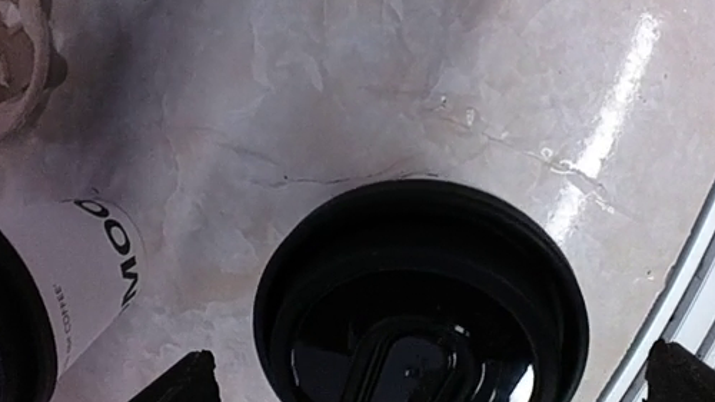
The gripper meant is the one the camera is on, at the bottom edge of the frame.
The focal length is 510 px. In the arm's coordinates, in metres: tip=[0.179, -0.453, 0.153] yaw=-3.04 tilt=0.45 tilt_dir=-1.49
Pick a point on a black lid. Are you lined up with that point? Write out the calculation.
Black lid: at (422, 324)
Going straight down, the gripper lands at: (431, 352)
Gap right in the picture ≈ -0.002 m
Gap up in the picture ≈ 0.008 m
Picture right, in the arm's axes = (cos(yaw), sin(yaw)) = (cos(-3.04), sin(-3.04)) = (-0.995, -0.101)
Picture up, in the arm's axes = (-sin(yaw), cos(yaw)) = (0.101, -0.995)
Move = gap right · picture right + gap up · picture up = -0.002 · (-0.995, -0.101) + 0.008 · (0.101, -0.995) = (0.003, -0.008) m
New position = tip + move = (0.179, -0.453) + (0.003, -0.008) = (0.182, -0.461) m
Length of the move = √(0.003² + (-0.008)²) = 0.009 m
Lined up (within 0.02 m)? 0.009 < 0.02, so yes
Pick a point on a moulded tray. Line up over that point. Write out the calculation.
Moulded tray: at (5, 59)
Going straight down, the gripper lands at: (431, 352)
Gap right in the picture ≈ -0.255 m
Gap up in the picture ≈ 0.101 m
Picture right, in the arm's axes = (cos(yaw), sin(yaw)) = (cos(-3.04), sin(-3.04)) = (-0.995, -0.101)
Picture up, in the arm's axes = (-sin(yaw), cos(yaw)) = (0.101, -0.995)
Move = gap right · picture right + gap up · picture up = -0.255 · (-0.995, -0.101) + 0.101 · (0.101, -0.995) = (0.264, -0.075) m
New position = tip + move = (0.179, -0.453) + (0.264, -0.075) = (0.443, -0.528) m
Length of the move = √(0.264² + (-0.075)²) = 0.274 m
Lined up before the move (within 0.02 m)? 0.274 ≥ 0.02, so no
